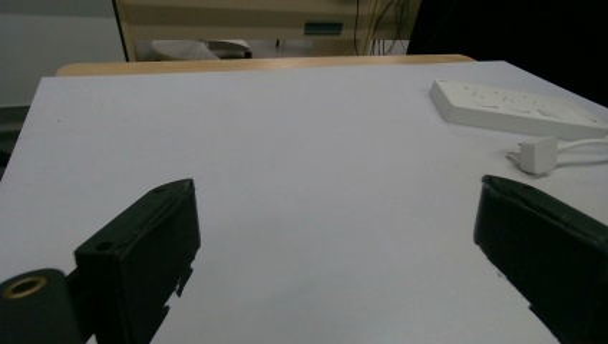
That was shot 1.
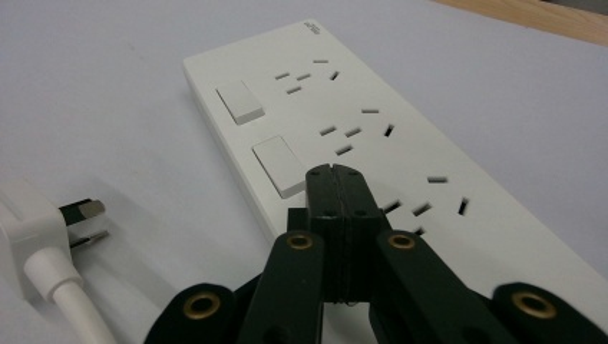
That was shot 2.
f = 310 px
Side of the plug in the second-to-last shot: right.
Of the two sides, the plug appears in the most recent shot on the left.
